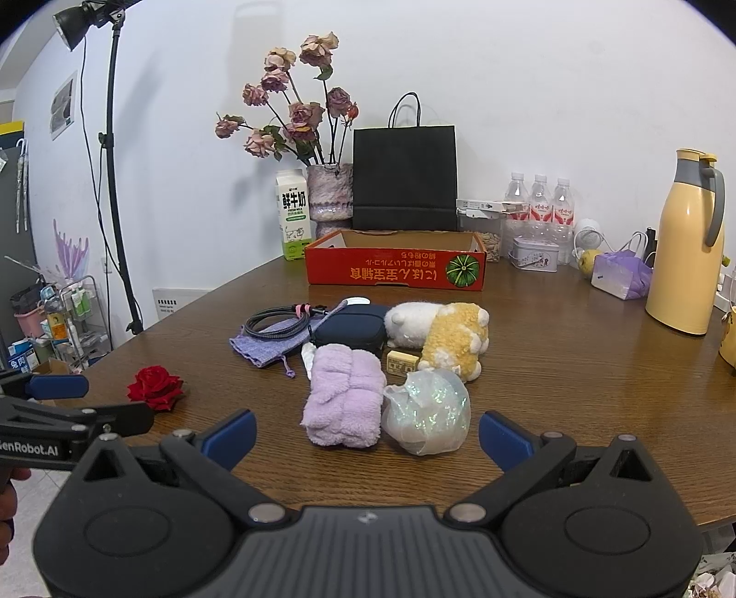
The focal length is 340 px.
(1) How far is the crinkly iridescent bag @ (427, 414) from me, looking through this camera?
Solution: ~223 mm
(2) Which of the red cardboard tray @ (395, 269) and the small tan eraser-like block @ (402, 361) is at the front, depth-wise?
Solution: The small tan eraser-like block
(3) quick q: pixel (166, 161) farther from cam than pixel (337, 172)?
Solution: Yes
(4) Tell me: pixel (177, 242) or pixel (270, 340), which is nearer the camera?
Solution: Pixel (270, 340)
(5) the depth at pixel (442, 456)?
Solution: ~242 mm
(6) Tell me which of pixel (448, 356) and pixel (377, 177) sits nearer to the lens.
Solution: Pixel (448, 356)
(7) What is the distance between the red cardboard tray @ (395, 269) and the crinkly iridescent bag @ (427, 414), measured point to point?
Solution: ~403 mm
